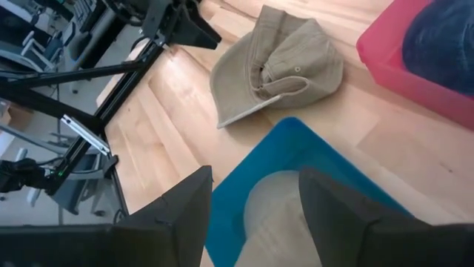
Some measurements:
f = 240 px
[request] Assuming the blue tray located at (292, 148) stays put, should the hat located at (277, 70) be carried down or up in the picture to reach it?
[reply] Down
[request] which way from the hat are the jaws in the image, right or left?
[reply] Left
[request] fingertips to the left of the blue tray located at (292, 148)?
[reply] Yes
